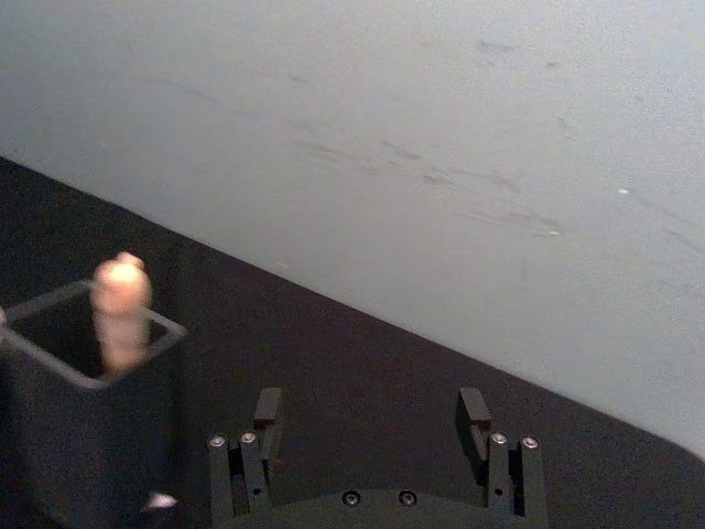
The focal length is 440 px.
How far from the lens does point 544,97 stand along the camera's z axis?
1.163ft

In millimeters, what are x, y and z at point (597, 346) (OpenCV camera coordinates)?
(236, 78, 410)

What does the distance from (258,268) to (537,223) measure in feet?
1.011

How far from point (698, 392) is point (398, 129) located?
365 mm

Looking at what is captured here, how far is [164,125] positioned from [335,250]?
0.259m

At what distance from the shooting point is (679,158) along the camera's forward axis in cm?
33.3

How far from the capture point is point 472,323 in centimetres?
45.2

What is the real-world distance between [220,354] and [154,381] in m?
0.190

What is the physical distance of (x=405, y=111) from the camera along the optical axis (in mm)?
404

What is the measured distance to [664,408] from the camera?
40.6 cm

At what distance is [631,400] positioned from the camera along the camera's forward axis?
41.6cm

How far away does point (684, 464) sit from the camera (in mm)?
383

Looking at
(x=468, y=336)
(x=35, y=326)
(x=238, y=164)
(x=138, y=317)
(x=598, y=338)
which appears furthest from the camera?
(x=238, y=164)

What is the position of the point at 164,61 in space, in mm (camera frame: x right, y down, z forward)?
(-210, -231, 488)

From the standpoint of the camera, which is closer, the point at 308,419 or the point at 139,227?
the point at 308,419

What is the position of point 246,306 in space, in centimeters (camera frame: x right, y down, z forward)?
(-10.8, 4.4, 45.1)

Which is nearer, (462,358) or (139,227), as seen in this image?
(462,358)

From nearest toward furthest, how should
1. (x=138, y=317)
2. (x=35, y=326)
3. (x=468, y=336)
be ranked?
(x=138, y=317), (x=35, y=326), (x=468, y=336)

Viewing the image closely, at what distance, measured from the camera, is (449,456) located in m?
0.348

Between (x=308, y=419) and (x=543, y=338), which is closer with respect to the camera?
(x=308, y=419)

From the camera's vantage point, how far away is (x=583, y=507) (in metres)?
0.336

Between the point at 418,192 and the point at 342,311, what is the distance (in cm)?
15.1

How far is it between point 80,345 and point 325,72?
324 mm
